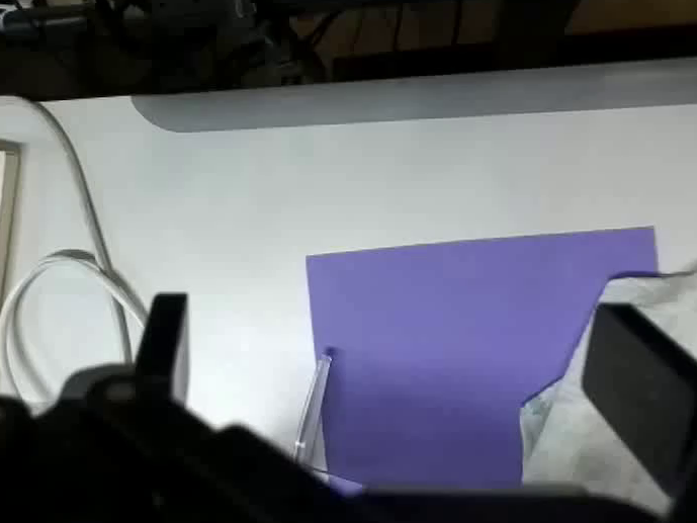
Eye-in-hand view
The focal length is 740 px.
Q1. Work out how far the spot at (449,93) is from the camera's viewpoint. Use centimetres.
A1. The depth is 58.8cm.

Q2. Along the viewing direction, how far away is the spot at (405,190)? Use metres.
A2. Its depth is about 0.595m.

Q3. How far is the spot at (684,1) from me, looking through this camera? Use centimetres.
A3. Roughly 131.1cm from the viewpoint.

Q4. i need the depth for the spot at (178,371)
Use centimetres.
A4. Depth: 13.0cm.

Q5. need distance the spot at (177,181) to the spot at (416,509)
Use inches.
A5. Straight line: 22.0in.

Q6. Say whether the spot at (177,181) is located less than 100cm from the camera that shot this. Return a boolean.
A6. true

